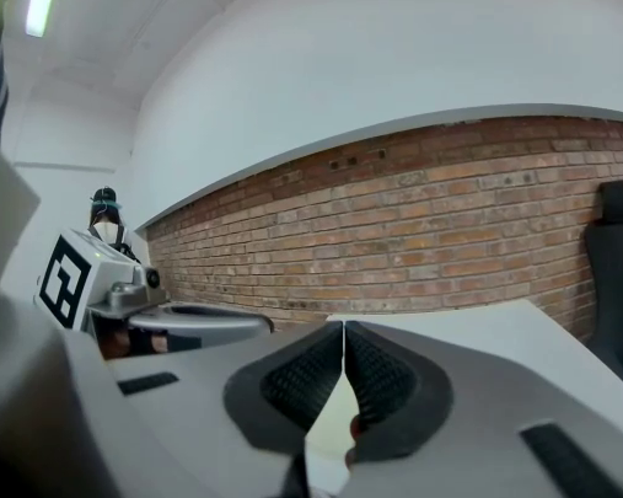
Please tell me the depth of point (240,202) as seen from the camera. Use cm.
Somewhere near 97.7 centimeters.
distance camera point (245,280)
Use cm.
Around 103.8 centimeters.
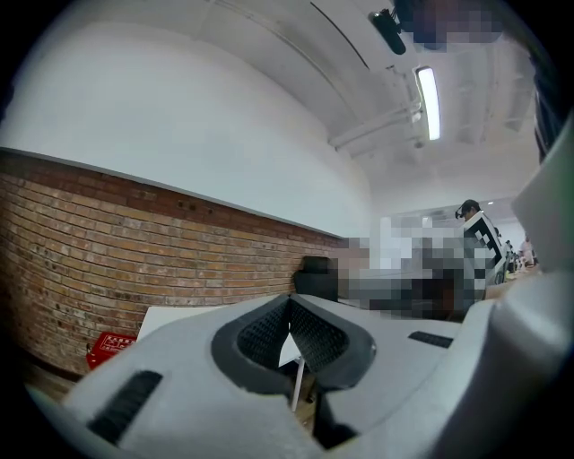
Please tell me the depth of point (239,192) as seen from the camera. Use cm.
Somewhere near 82.3 centimeters.
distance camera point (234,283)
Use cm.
Around 88.0 centimeters.
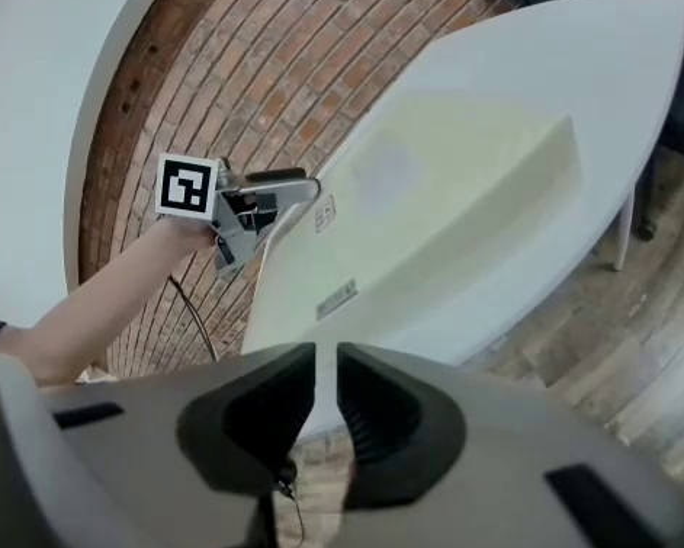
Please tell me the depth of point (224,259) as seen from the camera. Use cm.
Somewhere near 26.1 centimeters.
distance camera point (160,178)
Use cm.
Around 16.1 centimeters.
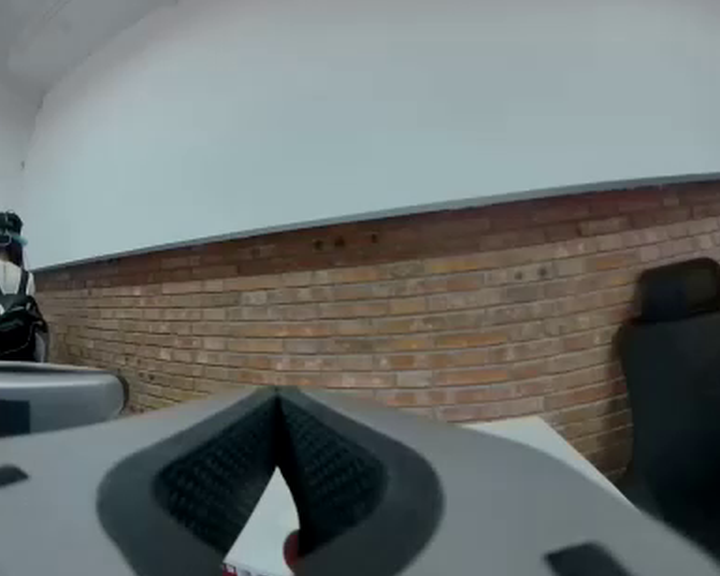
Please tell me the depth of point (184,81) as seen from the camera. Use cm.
Somewhere near 92.9 centimeters.
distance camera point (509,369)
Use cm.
Around 88.4 centimeters.
